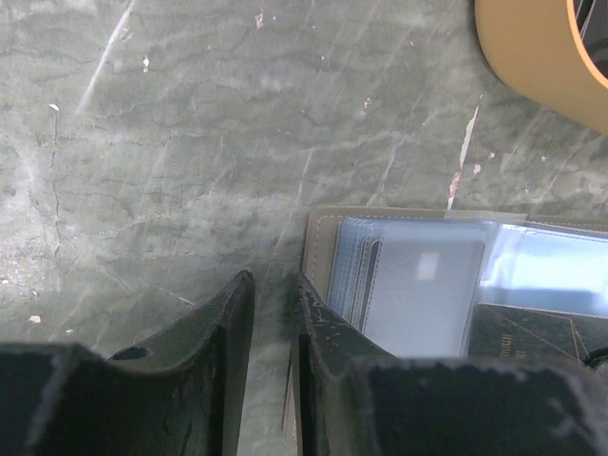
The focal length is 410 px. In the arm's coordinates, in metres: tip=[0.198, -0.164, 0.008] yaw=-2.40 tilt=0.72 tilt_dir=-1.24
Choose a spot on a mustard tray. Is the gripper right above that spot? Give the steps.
Mustard tray: at (541, 77)
Going straight down, the gripper lands at: (265, 273)
Error right in the picture ≈ 0.087 m
Error up in the picture ≈ 0.072 m
Picture right, in the arm's axes = (cos(yaw), sin(yaw)) = (cos(-2.40), sin(-2.40)) = (-0.737, -0.675)
Picture up, in the arm's axes = (-sin(yaw), cos(yaw)) = (0.675, -0.737)
Move = error right * picture right + error up * picture up = 0.087 * (-0.737, -0.675) + 0.072 * (0.675, -0.737) = (-0.016, -0.112) m
New position = tip + move = (0.198, -0.164) + (-0.016, -0.112) = (0.182, -0.276) m
Distance to move = sqrt((-0.016)^2 + (-0.112)^2) = 0.113 m
Lined up (within 0.02 m)? 0.113 >= 0.02, so no
